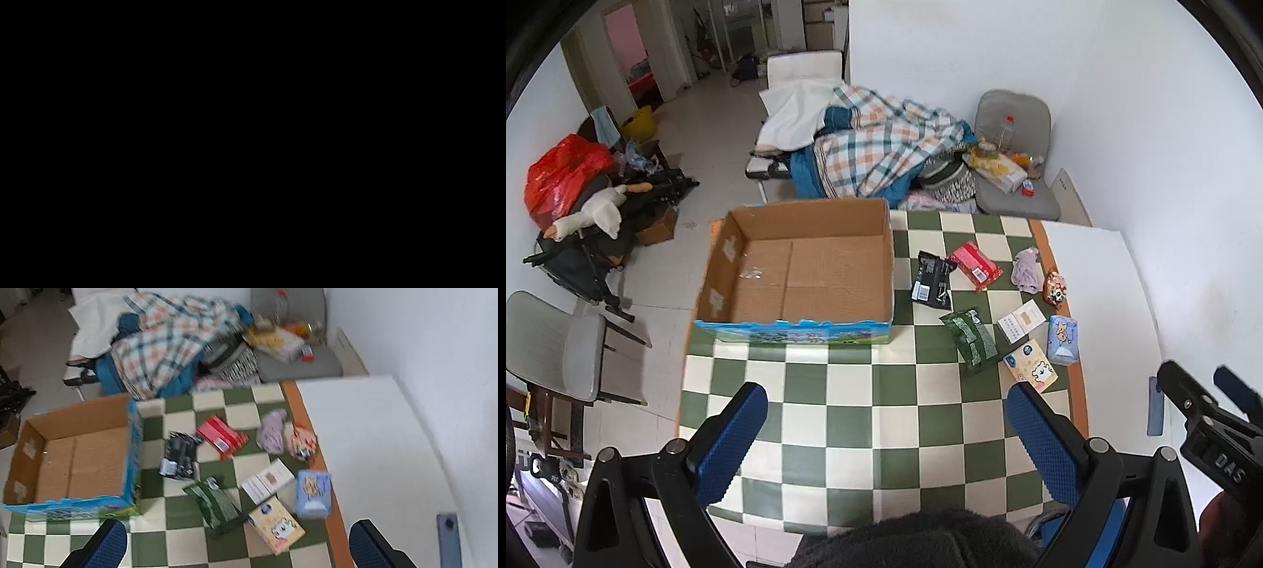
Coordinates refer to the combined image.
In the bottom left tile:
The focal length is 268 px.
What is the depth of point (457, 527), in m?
0.489
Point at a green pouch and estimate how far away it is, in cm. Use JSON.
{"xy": [218, 506], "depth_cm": 51.2}
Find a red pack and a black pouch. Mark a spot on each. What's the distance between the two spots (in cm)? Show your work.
Red pack: at (222, 437), depth ≈ 61.3 cm
Black pouch: at (179, 456), depth ≈ 59.3 cm
Difference in the image plane ≈ 10.4 cm
Depth difference = 61.3 - 59.3 = 2.0 cm
Total distance = sqrt(difference in the image plane^2 + depth difference^2) = sqrt(10.4^2 + 2.0^2) = 10.6 cm
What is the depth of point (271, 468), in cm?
58.6
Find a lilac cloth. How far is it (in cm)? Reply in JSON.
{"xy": [272, 430], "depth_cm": 60.8}
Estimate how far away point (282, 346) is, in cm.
114.0
